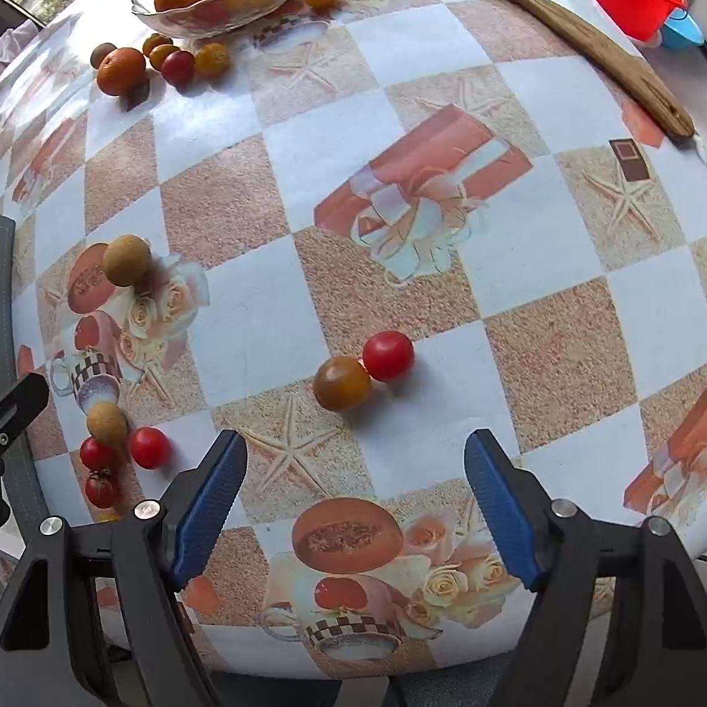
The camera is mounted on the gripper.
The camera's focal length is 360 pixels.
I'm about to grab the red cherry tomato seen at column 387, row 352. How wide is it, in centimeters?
2.0
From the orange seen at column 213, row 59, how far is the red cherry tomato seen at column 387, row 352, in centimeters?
19.4
